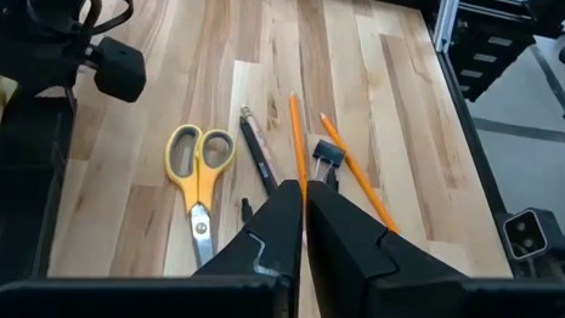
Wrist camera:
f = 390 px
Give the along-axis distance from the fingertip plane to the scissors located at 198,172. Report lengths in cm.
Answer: 26.1 cm.
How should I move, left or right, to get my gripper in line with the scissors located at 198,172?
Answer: Left.
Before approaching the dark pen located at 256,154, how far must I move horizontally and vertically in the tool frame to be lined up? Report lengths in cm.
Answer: Left by 3.1 cm, then down by 11.5 cm.
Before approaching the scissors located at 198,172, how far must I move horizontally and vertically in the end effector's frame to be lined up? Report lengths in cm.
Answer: Left by 8.8 cm, then down by 11.8 cm.
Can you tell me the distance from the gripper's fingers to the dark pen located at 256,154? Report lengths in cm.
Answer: 32.3 cm.
